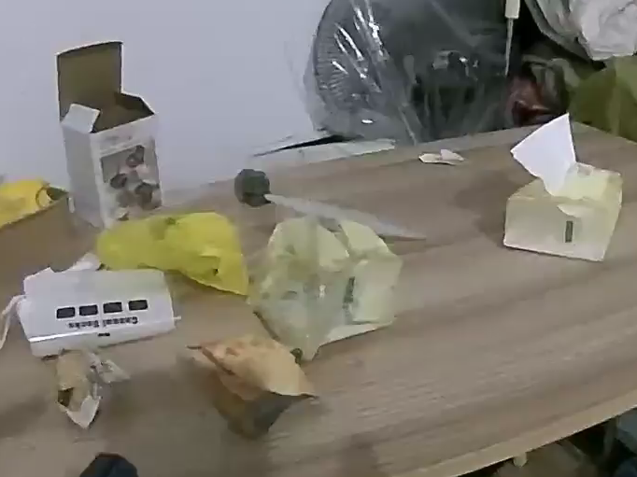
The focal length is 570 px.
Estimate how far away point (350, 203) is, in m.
0.639
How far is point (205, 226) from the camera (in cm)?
44.9
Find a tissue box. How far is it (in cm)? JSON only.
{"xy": [574, 221], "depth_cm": 45.2}
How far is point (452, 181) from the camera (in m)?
0.670
